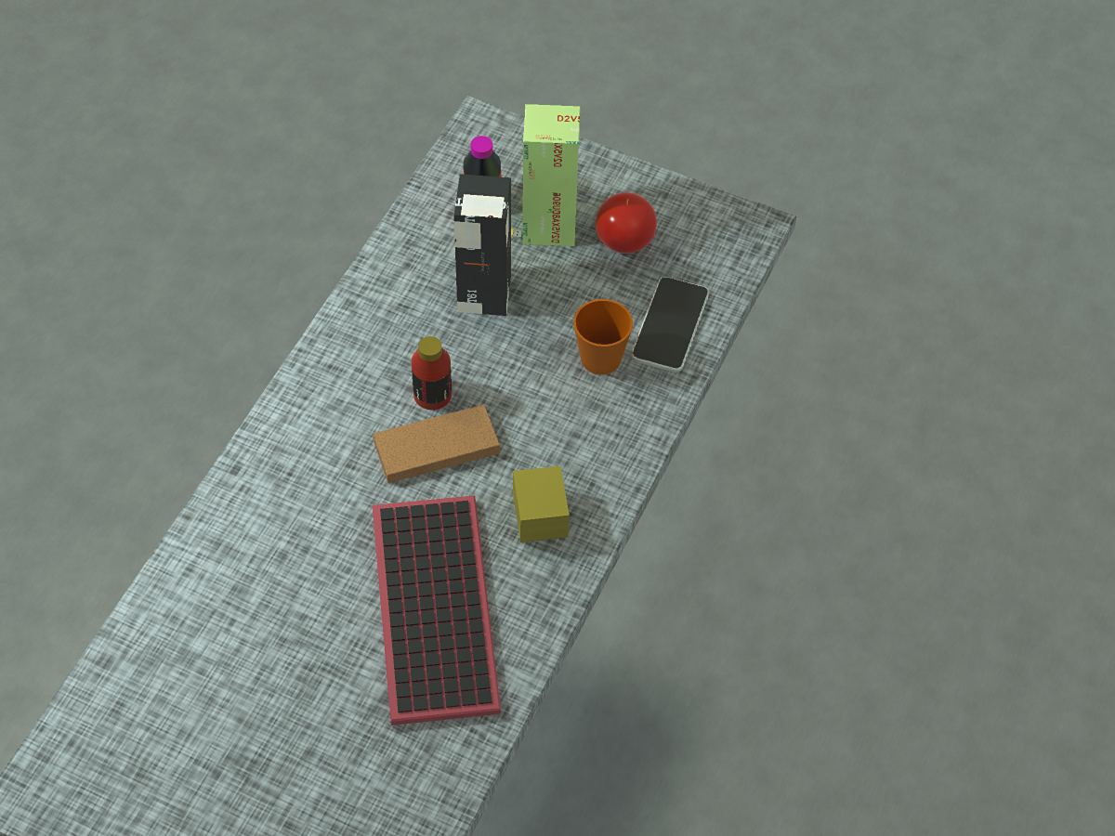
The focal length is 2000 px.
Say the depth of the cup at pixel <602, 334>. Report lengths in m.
2.67 metres.
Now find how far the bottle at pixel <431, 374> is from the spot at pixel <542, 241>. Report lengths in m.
0.32 metres.
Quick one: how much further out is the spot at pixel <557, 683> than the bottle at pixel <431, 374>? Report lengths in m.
0.73 metres.
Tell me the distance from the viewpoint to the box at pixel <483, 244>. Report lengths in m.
2.59 metres.
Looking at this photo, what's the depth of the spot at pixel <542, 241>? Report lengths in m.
2.77 metres.
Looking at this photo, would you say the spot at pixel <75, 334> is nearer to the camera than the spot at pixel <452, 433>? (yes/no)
No.
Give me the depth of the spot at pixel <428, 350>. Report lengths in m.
2.54 metres.
